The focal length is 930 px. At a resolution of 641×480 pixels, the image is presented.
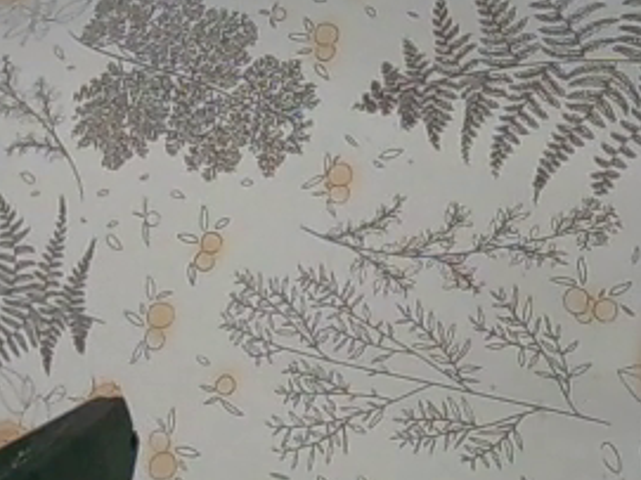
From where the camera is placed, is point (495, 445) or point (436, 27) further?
point (436, 27)

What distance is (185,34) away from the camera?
0.413 m

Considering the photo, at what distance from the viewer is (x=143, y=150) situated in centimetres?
41.0

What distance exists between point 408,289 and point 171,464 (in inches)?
4.70

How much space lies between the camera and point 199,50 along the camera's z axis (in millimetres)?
408

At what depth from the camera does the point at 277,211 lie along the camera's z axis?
14.75 inches

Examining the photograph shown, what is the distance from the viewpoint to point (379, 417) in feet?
1.109

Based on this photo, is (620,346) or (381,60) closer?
(620,346)

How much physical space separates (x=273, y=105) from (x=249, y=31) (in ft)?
0.119

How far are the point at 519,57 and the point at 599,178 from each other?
0.056 m

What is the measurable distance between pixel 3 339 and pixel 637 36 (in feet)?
0.963

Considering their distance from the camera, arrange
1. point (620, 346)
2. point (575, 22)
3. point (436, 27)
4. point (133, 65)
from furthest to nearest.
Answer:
point (133, 65), point (436, 27), point (575, 22), point (620, 346)

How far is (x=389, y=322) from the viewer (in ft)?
1.130

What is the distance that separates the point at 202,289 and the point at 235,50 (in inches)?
4.01

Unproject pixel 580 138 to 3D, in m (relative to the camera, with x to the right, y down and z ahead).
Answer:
(0.093, -0.036, 0.329)

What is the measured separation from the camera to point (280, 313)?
14.36 inches

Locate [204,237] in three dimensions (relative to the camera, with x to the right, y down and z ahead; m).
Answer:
(-0.047, -0.001, 0.387)

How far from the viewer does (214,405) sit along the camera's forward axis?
36.9 centimetres

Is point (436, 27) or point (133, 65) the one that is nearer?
point (436, 27)

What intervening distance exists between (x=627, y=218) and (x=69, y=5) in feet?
0.903

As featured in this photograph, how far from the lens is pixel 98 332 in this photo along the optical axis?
399mm

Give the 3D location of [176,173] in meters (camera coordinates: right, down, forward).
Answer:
(-0.060, -0.027, 0.400)

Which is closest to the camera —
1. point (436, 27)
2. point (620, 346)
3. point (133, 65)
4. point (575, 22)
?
point (620, 346)
